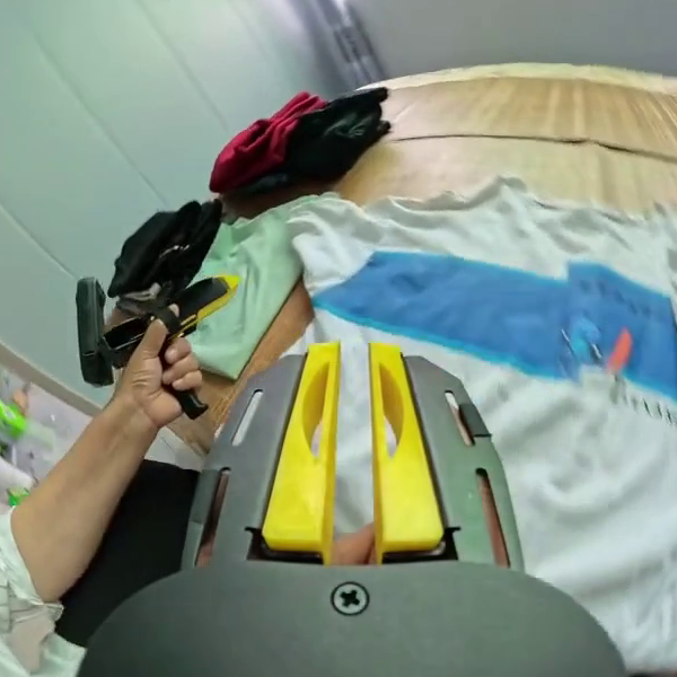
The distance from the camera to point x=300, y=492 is 6.6 centimeters.
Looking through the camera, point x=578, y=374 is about 28.5 centimeters away.
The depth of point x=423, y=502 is 6.2 centimeters.
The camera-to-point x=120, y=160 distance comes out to 134.2 centimeters.
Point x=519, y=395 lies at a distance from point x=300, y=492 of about 31.3 centimeters.
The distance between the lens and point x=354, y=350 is 41.2 centimeters.
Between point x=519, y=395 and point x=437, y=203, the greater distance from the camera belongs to point x=437, y=203.
